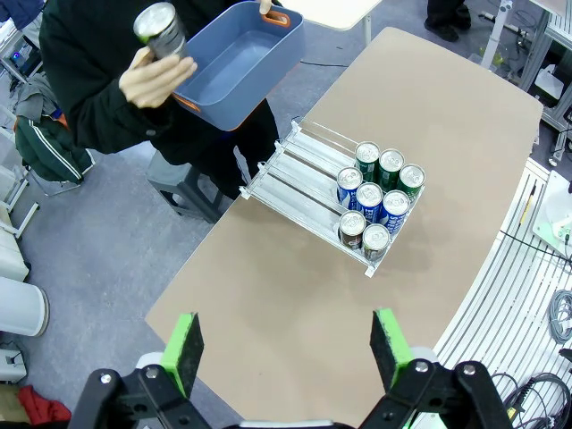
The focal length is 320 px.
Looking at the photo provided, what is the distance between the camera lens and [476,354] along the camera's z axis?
0.687 meters

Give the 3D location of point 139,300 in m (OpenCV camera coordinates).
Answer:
(-0.878, 0.500, 1.739)

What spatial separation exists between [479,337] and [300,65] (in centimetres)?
204.3

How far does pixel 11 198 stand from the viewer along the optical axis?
227.4 cm

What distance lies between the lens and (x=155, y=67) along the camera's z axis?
42.3 cm

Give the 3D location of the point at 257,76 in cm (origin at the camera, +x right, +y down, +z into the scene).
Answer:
(-5.3, -25.8, 54.8)

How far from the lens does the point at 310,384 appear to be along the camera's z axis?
2.089 feet

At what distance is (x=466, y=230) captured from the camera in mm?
678

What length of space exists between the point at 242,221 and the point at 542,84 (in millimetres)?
2027

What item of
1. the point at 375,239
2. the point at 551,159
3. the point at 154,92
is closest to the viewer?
the point at 154,92

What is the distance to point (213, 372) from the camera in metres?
0.683

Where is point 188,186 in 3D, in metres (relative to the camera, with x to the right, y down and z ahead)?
(-0.473, -0.148, 1.488)

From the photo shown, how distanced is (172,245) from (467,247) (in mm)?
1605

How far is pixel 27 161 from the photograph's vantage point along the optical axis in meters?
1.609

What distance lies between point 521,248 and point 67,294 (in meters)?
2.504

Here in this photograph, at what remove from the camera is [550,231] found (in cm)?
72.6

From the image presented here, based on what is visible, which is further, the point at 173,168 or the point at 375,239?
the point at 173,168

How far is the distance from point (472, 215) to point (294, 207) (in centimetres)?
43.8

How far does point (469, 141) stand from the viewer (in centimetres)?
74.6

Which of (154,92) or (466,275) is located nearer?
(154,92)

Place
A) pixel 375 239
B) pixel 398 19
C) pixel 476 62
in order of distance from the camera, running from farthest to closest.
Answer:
1. pixel 398 19
2. pixel 476 62
3. pixel 375 239

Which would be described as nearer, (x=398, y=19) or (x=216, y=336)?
(x=216, y=336)

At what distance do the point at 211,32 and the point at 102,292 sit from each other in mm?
1816
